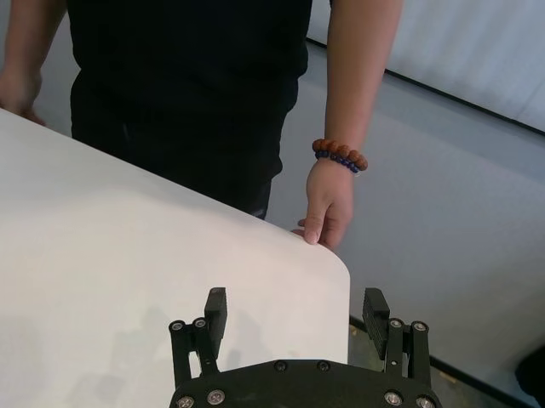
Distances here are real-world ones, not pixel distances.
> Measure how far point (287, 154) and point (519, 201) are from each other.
Roughly 794 mm in a straight line.
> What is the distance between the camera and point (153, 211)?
Approximately 370 mm.
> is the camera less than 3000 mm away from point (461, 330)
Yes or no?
Yes.
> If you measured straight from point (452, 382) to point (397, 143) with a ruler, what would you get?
It's about 1002 mm.
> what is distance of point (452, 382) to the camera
About 1352 mm.
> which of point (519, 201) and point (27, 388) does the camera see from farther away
That would be point (519, 201).
